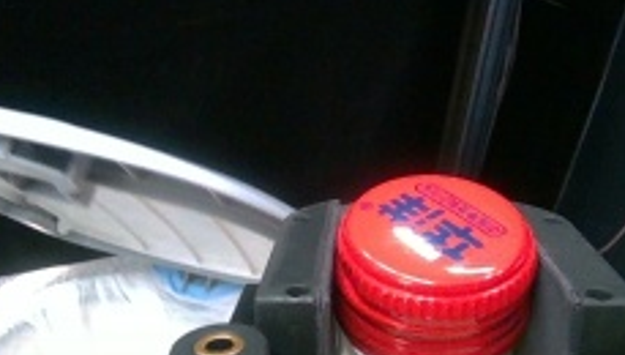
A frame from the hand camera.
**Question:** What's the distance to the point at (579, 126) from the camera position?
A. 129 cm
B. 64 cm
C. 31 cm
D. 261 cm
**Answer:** A. 129 cm

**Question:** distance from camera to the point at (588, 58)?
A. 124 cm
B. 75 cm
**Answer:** A. 124 cm

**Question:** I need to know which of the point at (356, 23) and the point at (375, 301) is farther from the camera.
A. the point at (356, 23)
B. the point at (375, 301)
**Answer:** A. the point at (356, 23)

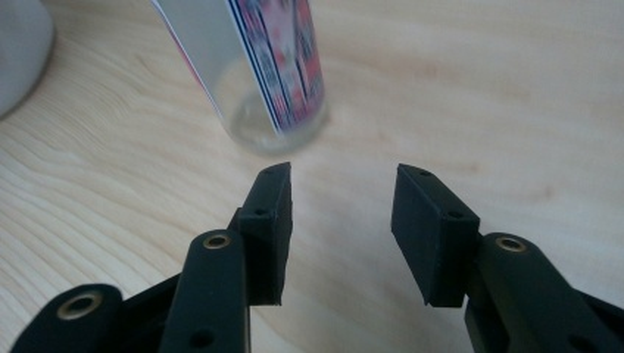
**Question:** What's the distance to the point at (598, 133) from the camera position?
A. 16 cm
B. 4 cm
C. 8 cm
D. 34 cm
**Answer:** A. 16 cm

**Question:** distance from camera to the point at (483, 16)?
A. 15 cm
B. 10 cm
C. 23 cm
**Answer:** C. 23 cm

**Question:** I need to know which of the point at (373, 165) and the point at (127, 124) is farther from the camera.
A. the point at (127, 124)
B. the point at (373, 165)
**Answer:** A. the point at (127, 124)

